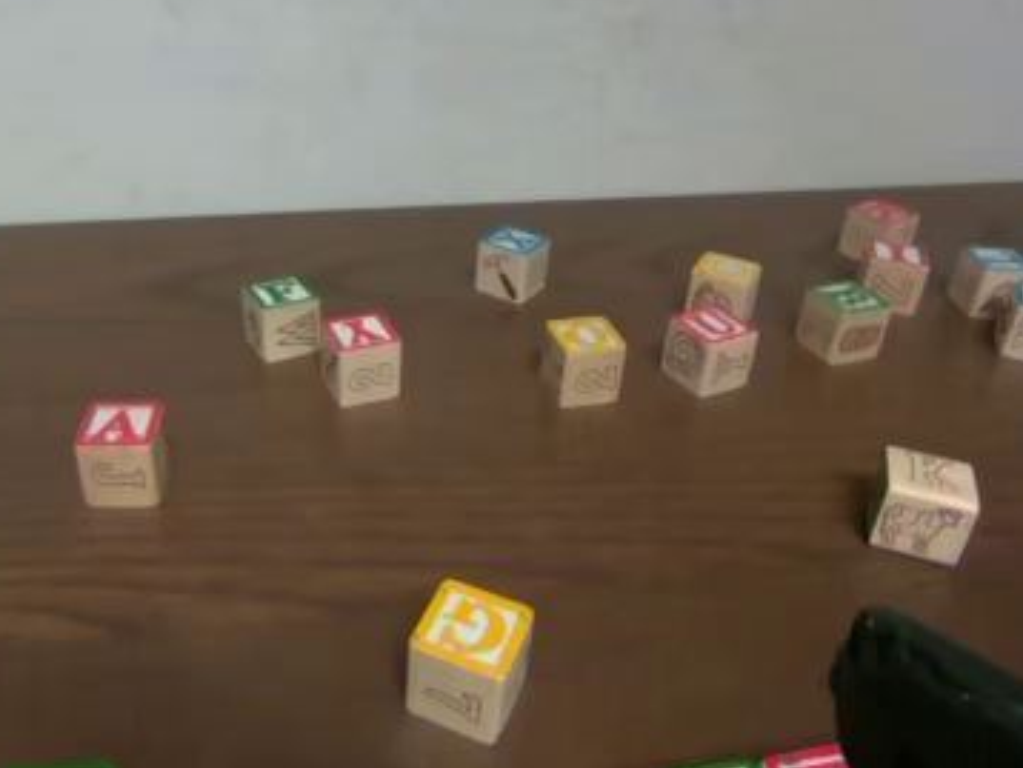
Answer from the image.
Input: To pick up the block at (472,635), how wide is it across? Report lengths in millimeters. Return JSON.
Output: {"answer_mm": 34}
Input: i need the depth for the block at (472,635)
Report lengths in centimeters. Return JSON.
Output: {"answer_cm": 27.6}
